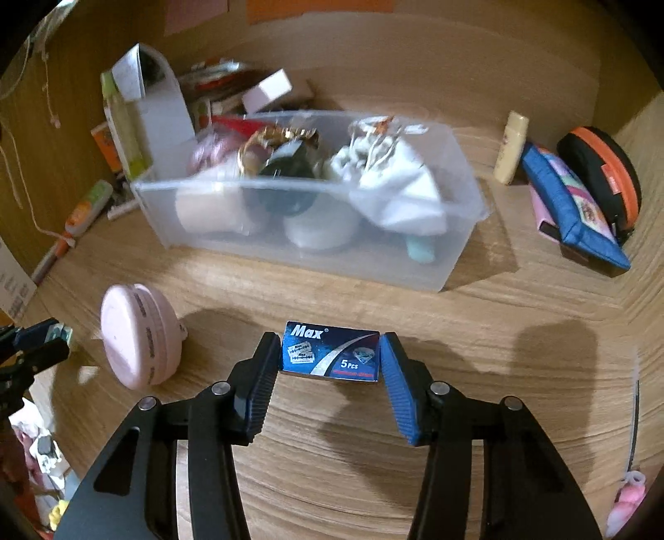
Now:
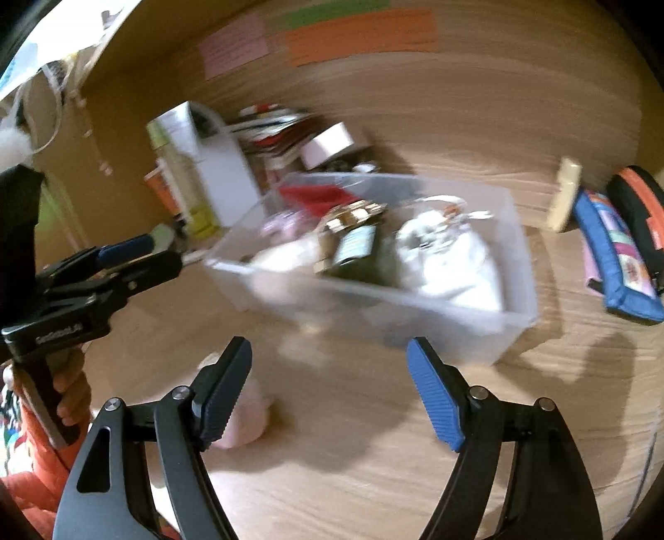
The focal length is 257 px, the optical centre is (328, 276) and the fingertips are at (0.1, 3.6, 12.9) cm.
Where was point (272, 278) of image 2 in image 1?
[194, 187]
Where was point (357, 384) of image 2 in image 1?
[285, 311]
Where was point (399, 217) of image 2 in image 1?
[334, 145]
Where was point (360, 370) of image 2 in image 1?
[289, 296]
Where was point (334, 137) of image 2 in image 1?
[275, 84]
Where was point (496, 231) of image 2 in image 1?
[440, 159]
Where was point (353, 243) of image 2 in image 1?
[280, 150]
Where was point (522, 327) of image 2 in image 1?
[469, 223]
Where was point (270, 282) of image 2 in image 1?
[193, 192]
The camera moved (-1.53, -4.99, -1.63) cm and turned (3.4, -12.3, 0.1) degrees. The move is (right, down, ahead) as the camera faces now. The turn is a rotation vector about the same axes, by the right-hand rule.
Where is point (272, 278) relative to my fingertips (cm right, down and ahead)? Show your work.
Match in image 1: (194, 187)
Lens distortion: too large to triangulate
Depth ~ 18.3 cm
Right of the camera = (x - centre x) * depth / focal length = (272 - 328) * 18.3 / 257 = -4.0 cm
Down from the camera = (y - centre y) * depth / focal length = (278 - 276) * 18.3 / 257 = 0.1 cm
Offset = (right, down, depth) - fingertips = (-4.0, 0.1, 18.3) - (0.1, 3.6, 12.9) = (-4.1, -3.5, 5.4) cm
Would the fingertips close on that exact spot? no
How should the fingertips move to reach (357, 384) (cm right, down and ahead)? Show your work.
Match in image 1: (285, 311)
Lens distortion: too large to triangulate
Depth ~ 18.4 cm
Right of the camera ~ 2.2 cm
Down from the camera ~ 8.3 cm
Offset = (right, down, depth) - fingertips = (2.2, 8.3, 18.4) - (0.1, 3.6, 12.9) = (2.1, 4.7, 5.5) cm
Would the fingertips close on that exact spot? no
